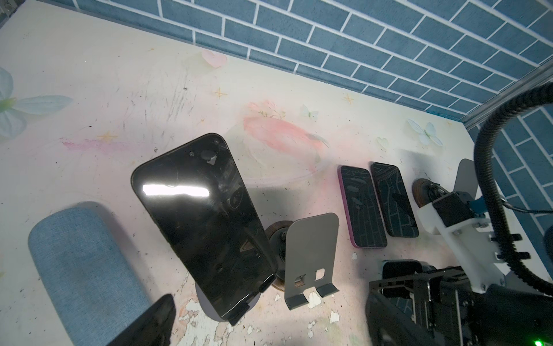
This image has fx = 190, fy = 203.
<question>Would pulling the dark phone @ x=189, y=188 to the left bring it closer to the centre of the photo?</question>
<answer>no</answer>
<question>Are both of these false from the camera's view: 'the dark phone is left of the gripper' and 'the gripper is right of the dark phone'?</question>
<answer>no</answer>
